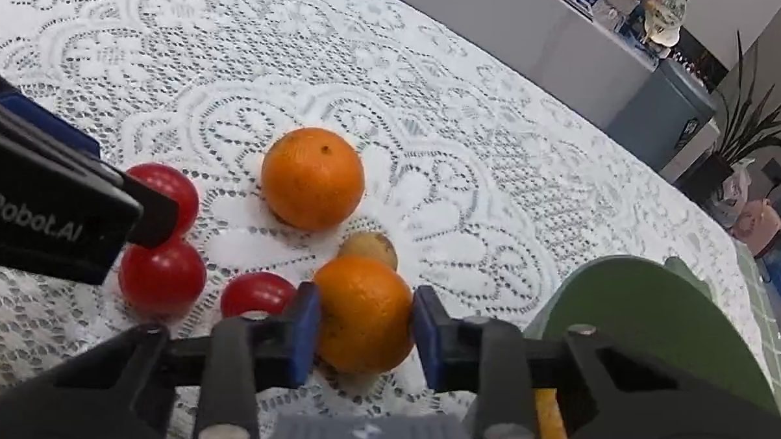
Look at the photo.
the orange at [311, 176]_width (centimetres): 5
